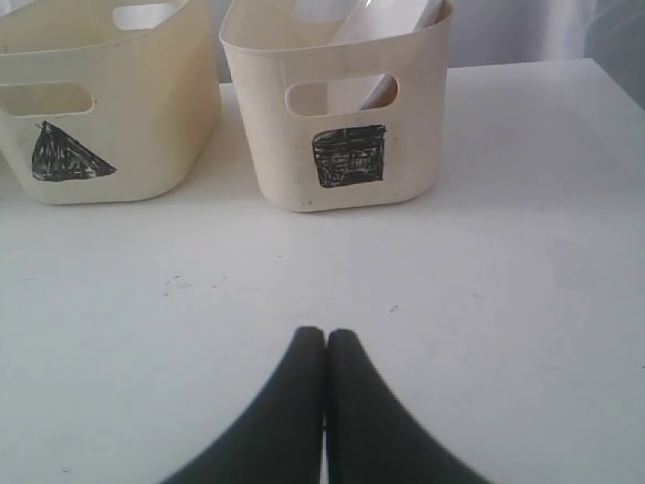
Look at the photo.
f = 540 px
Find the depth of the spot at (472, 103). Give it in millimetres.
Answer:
around 614 mm
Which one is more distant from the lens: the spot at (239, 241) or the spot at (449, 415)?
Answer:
the spot at (239, 241)
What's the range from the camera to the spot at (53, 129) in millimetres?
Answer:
around 452 mm
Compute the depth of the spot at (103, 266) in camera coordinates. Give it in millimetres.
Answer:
around 442 mm
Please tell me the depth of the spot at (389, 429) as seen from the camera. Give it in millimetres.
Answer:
around 78 mm
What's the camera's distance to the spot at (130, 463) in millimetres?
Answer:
around 299 mm
